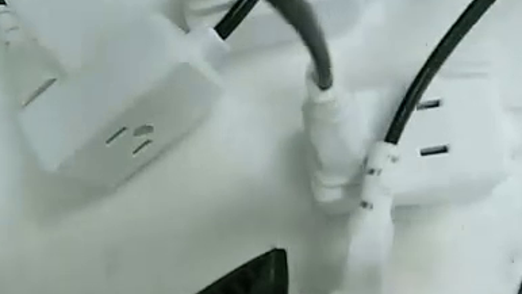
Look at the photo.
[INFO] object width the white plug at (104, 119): 3.2 cm
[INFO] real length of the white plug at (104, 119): 5.4 cm
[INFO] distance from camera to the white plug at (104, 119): 14.9 cm
